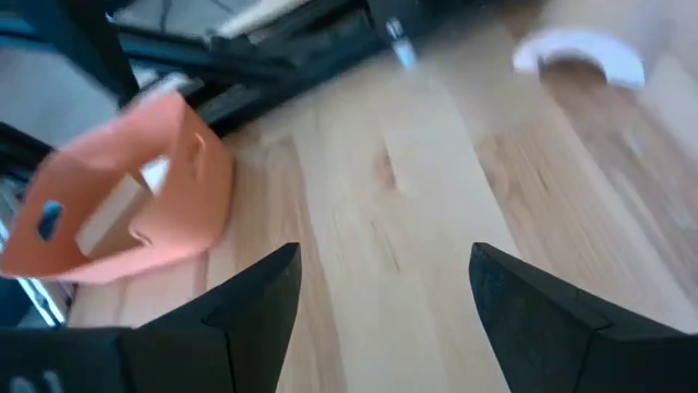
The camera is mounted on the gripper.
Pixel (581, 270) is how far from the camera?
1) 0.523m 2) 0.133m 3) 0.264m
2
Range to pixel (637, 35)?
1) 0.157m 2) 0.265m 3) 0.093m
1
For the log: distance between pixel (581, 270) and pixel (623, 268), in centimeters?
1.3cm
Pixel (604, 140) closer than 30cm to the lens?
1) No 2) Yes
2
